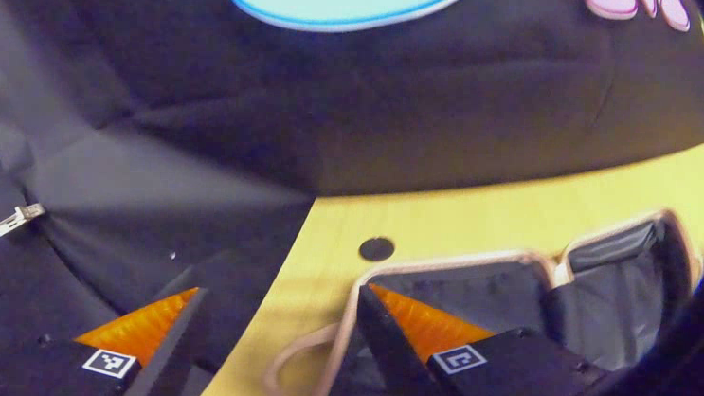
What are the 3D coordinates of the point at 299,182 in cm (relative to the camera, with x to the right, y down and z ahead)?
(-8.6, -2.9, 50.0)

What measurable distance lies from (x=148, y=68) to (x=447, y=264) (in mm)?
461

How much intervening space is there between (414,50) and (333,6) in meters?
0.096

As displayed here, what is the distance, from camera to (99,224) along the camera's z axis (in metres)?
0.356

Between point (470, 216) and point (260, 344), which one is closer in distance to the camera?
point (260, 344)

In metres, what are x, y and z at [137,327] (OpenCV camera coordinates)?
(-0.079, 0.064, 0.089)

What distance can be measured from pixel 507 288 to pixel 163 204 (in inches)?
19.60

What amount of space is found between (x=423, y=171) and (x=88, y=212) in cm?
53.2

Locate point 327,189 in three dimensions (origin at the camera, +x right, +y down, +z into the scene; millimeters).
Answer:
(-42, -15, 522)

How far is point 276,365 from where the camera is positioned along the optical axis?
0.287 metres

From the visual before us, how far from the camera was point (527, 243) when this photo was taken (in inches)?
15.37

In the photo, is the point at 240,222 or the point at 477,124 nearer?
the point at 477,124

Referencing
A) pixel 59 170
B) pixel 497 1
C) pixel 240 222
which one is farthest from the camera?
pixel 240 222

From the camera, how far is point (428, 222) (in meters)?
0.473

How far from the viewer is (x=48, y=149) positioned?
0.285 meters

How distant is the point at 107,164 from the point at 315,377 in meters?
0.445

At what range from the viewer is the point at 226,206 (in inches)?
19.03

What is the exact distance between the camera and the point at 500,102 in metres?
0.324

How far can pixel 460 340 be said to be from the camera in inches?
3.96

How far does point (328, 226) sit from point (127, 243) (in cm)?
34.0

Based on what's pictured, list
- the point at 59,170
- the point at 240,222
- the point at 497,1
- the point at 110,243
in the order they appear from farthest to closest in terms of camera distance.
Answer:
the point at 240,222 → the point at 110,243 → the point at 59,170 → the point at 497,1

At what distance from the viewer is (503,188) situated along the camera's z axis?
494mm

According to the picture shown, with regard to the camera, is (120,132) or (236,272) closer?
(120,132)
